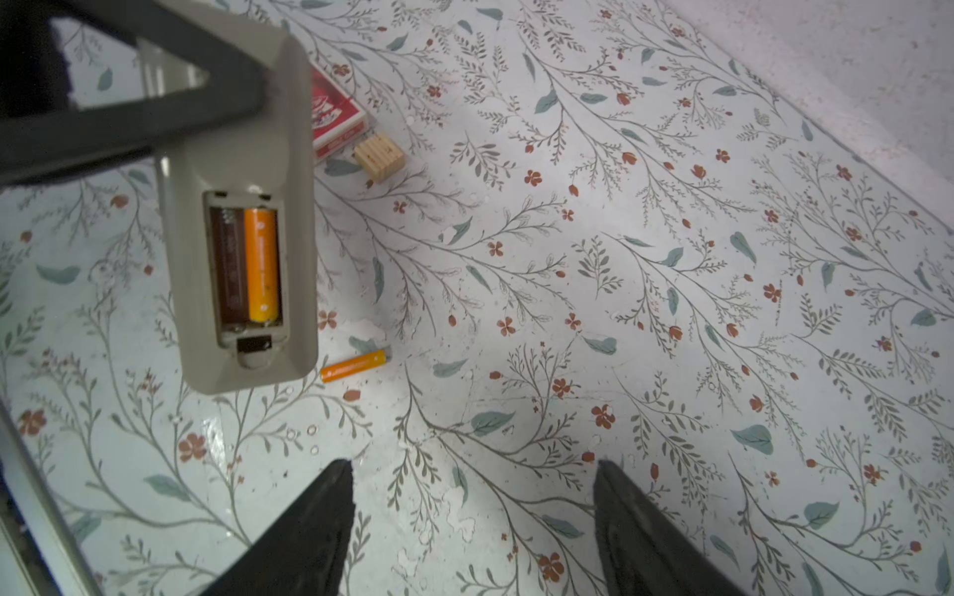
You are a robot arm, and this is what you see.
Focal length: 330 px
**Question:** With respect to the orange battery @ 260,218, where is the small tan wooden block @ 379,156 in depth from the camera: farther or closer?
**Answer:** Farther.

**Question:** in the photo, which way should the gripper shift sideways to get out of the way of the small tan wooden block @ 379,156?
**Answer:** Right.

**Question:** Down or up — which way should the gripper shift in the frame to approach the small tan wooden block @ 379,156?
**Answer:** Up.

